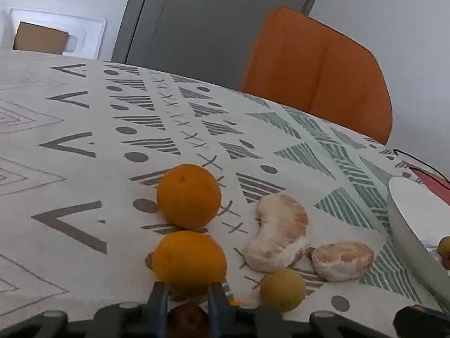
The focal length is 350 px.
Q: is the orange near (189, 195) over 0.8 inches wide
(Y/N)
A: Y
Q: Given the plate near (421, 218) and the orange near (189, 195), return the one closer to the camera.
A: Looks like the orange.
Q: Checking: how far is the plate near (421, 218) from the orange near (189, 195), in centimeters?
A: The distance is about 33.4 centimeters.
